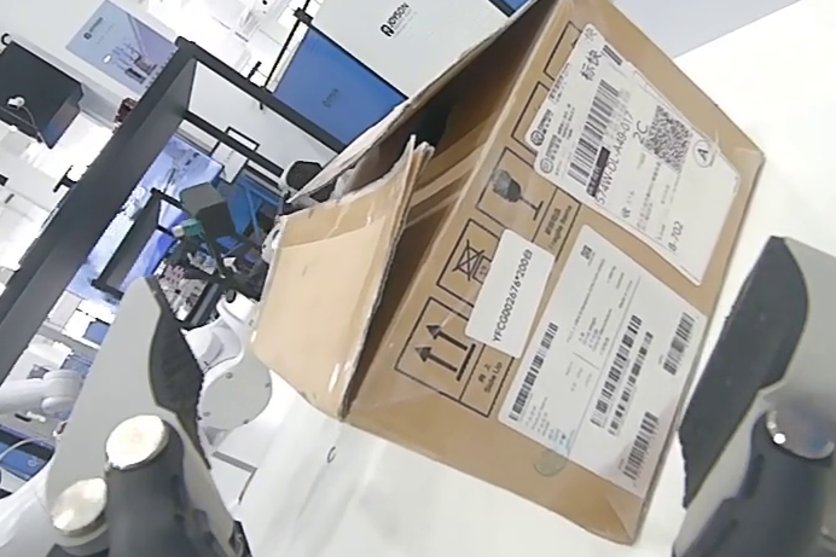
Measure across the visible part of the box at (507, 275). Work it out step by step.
Physical size: about 23.3 cm
Endpoints: (426, 457), (624, 16)
Size in the image = sqrt((624 - 426)^2 + (457 - 16)^2) = 483 px
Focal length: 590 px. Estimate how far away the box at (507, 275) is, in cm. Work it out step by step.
Distance from the camera = focal length * physical size / size in the image = 590 * 23.3 / 483 = 28.5 cm
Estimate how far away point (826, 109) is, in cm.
32.4
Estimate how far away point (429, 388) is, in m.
0.238
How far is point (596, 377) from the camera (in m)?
0.277
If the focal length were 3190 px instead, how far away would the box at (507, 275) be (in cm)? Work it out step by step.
Distance from the camera = focal length * physical size / size in the image = 3190 * 23.3 / 483 = 153.9 cm
